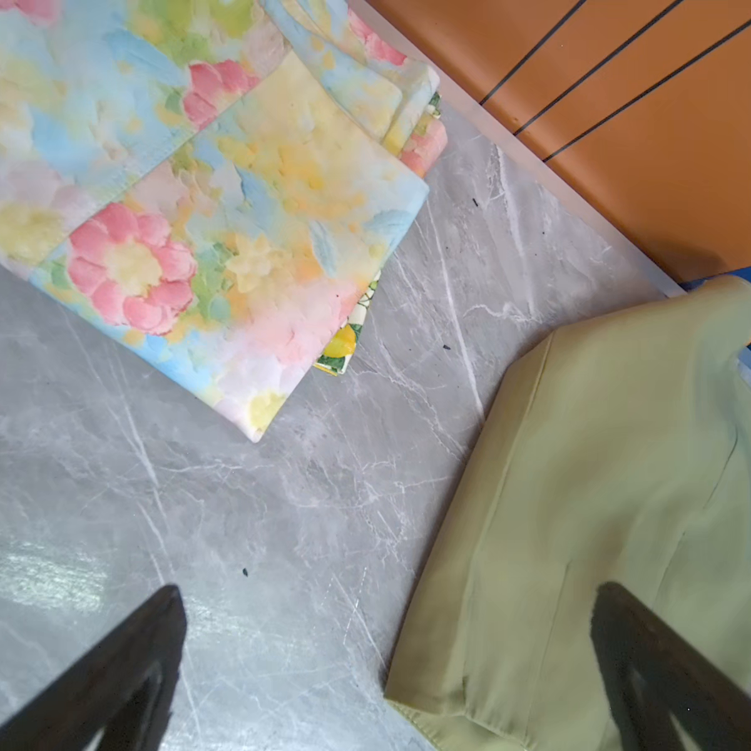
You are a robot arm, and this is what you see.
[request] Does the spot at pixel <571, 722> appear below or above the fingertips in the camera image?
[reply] Below
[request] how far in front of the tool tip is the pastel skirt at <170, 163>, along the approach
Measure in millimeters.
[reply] 137 mm
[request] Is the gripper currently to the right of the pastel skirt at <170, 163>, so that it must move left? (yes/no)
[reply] Yes
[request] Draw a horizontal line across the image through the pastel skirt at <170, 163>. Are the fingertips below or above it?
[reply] Below
